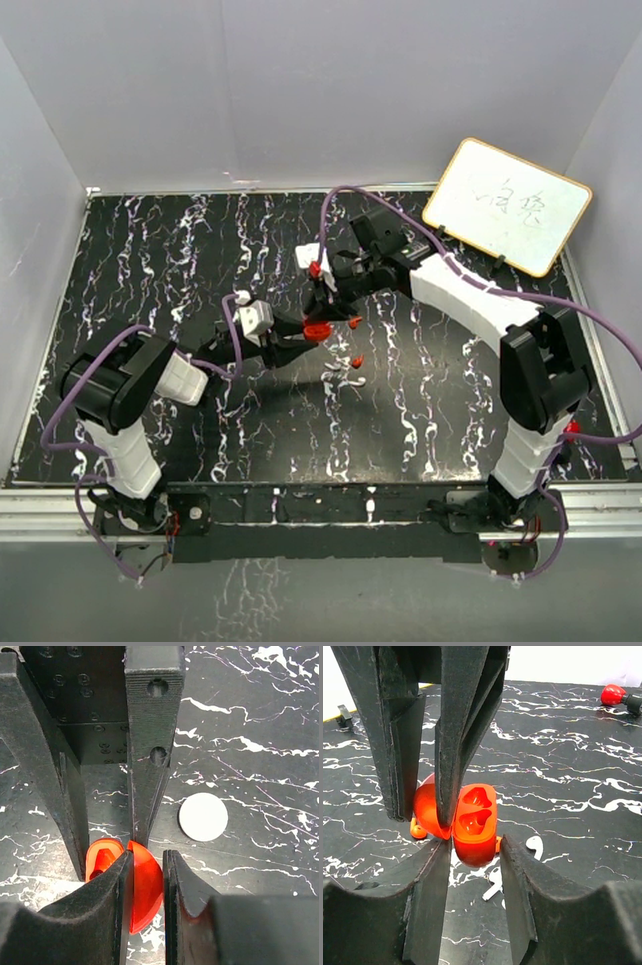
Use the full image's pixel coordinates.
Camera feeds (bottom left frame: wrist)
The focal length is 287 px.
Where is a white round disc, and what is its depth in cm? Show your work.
Position in the image: (202, 817)
Opposite edges: (178, 817), (227, 817)
Size in pixels = 227 - 178 = 49 px
Physical size ~ 5.1 cm
Depth = focal length * physical size / size in pixels = 287 * 5.1 / 49 = 29.9 cm
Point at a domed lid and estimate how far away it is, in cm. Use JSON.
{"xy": [143, 882], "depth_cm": 13.8}
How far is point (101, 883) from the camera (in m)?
0.10
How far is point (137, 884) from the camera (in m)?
0.14
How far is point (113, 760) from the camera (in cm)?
19.2
